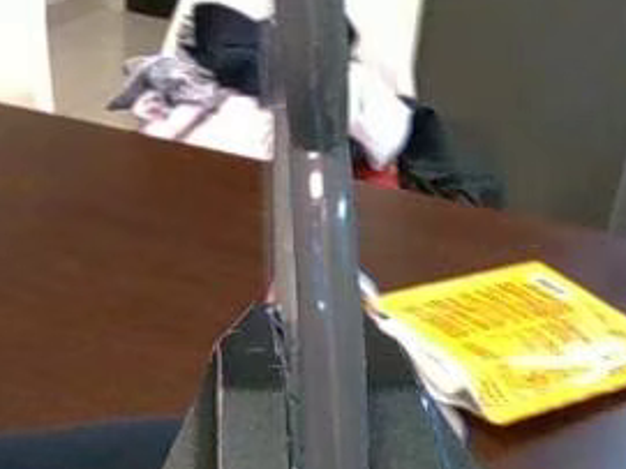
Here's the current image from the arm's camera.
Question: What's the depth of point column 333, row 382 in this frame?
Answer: around 7.3 cm

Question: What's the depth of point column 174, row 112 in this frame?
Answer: around 105.0 cm

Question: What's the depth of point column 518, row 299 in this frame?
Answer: around 51.4 cm

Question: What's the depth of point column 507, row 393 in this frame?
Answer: around 43.9 cm

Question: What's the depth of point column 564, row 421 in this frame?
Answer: around 43.8 cm

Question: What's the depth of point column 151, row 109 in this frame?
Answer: around 109.3 cm

